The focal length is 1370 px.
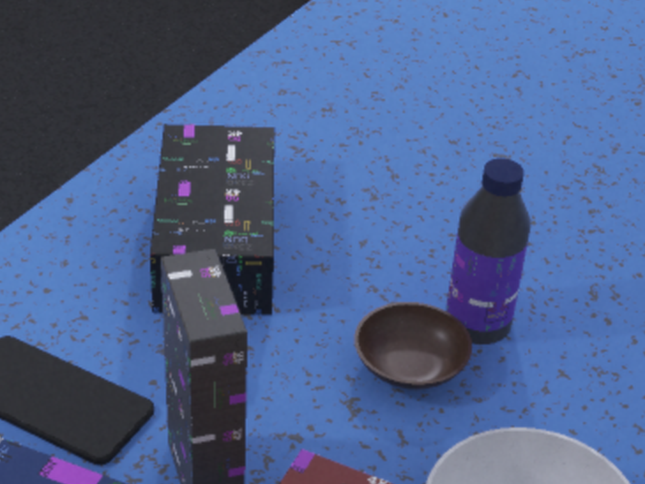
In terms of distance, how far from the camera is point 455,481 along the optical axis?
95.8cm

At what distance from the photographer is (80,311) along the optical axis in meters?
1.10

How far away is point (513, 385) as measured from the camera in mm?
1056

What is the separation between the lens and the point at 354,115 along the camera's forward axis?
4.357ft

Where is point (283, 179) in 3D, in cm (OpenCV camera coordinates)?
(-3.5, -5.7, 124.5)

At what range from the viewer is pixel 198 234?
1.08 m

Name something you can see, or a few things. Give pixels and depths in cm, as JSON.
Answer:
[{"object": "phone", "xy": [53, 400], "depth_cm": 101.1}]

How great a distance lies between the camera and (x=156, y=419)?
1012 mm

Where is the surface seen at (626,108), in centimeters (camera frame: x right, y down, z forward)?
(30.3, -13.3, 136.3)

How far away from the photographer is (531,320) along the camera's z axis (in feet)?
3.66

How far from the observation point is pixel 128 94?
115.71 inches
